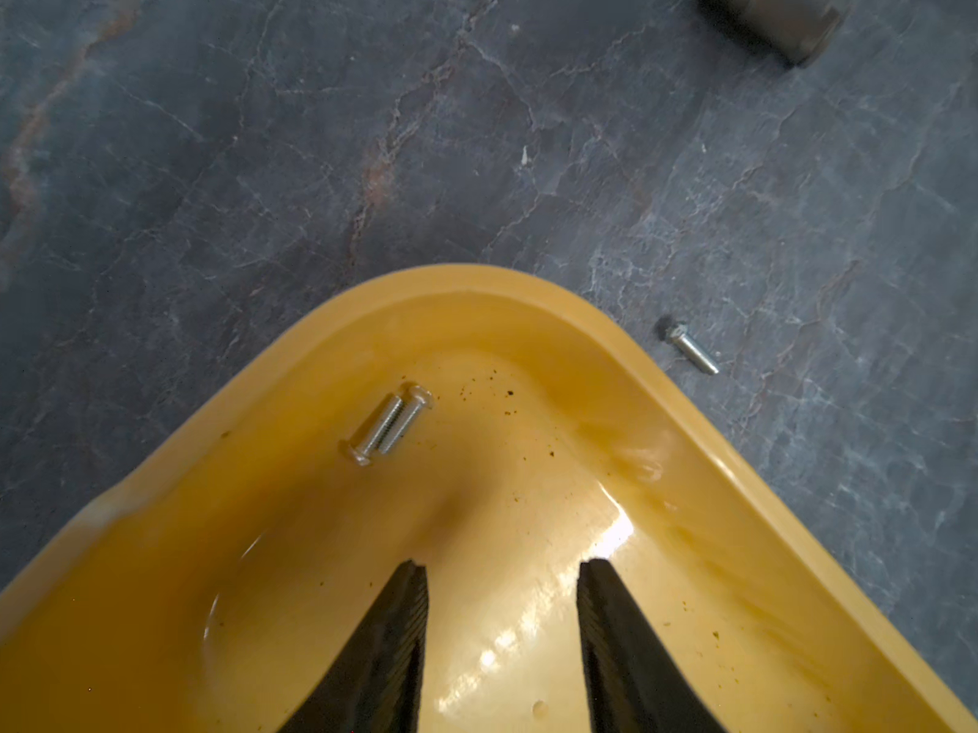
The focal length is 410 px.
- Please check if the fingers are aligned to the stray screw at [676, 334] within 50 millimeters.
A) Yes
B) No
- B
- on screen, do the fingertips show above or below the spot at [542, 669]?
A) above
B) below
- A
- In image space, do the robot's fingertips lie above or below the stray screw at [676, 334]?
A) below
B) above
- A
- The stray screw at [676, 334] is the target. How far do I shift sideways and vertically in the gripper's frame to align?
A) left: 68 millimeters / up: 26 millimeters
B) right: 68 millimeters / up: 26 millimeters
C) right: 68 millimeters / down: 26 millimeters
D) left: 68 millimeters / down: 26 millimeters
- B
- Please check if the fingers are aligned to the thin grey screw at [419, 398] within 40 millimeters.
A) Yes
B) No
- A
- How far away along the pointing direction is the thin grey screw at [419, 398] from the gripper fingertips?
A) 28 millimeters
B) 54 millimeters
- B
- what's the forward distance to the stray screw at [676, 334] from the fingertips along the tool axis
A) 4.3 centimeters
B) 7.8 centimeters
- B
